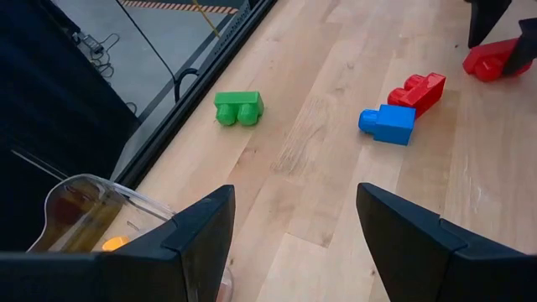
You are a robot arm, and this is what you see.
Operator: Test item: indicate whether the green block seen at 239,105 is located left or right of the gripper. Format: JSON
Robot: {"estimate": "left"}
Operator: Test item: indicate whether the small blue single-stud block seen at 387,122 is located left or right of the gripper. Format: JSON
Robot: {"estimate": "right"}
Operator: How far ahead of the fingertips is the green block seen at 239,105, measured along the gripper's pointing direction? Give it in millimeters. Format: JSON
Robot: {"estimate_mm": 277}
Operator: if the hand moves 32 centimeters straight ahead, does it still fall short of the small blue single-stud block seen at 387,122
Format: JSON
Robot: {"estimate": false}
